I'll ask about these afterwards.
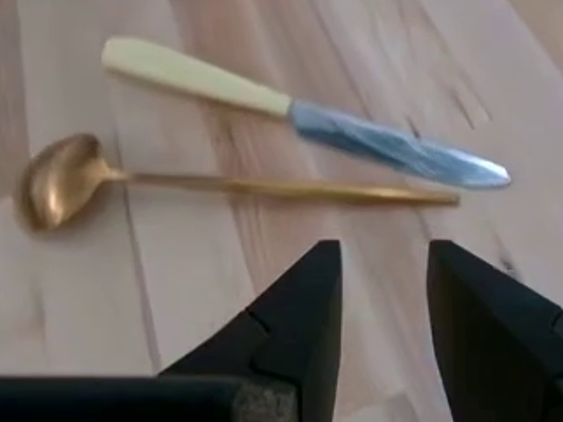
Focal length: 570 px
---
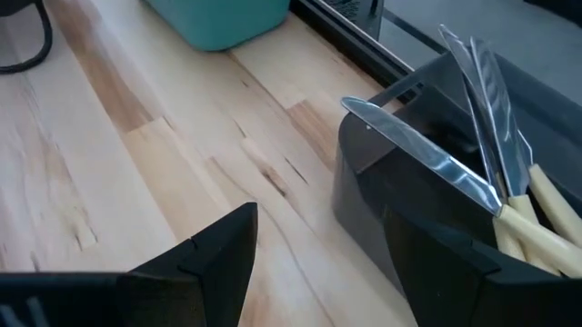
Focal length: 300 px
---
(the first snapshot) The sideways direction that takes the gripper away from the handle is right.
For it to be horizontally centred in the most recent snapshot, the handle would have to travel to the left.
